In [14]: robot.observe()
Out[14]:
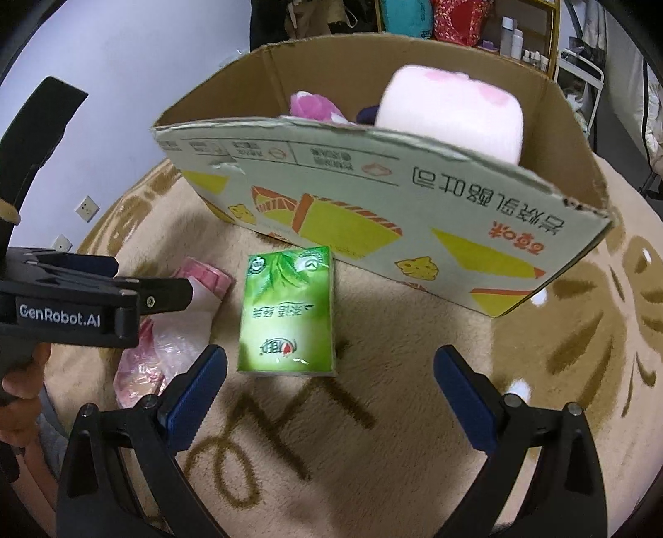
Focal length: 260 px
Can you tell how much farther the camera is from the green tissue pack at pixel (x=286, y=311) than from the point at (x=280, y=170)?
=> 2.8 cm.
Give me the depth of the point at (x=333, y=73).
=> 17.4 cm.
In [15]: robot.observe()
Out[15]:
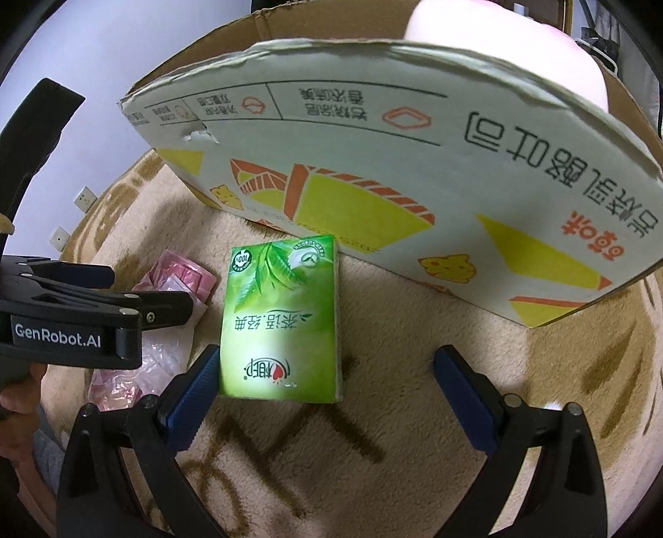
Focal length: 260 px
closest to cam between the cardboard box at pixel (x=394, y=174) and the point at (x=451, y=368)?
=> The cardboard box at pixel (x=394, y=174).
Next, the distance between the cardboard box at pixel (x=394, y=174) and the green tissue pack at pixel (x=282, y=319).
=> 7.0 cm.
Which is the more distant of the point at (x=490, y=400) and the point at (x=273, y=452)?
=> The point at (x=273, y=452).
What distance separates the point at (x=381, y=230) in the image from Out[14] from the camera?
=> 11.7 cm.
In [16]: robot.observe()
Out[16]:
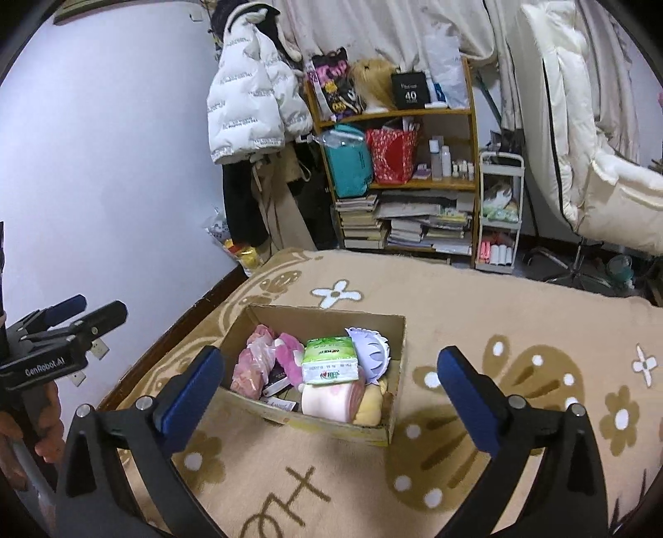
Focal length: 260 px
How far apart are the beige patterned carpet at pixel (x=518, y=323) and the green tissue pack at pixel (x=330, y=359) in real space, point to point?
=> 36.3 cm.
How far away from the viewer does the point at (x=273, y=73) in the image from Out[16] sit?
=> 78.9 cm.
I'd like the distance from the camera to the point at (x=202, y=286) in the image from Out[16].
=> 131.0 cm.
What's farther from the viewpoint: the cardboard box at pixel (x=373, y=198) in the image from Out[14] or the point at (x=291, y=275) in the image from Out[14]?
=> The point at (x=291, y=275) in the image from Out[14].
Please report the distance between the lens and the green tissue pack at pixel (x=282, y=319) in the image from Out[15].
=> 10.2 cm.
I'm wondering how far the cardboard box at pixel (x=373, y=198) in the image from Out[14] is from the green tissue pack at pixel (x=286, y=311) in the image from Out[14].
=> 7.4 cm.
